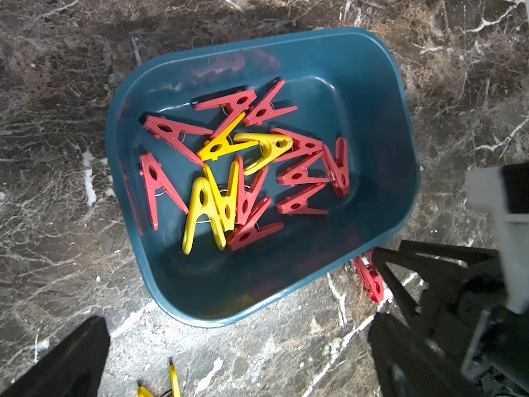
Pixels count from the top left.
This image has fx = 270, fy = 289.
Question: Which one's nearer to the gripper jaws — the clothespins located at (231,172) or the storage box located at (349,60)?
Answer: the clothespins

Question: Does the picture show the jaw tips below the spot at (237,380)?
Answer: no

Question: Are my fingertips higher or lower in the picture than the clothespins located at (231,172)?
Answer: lower

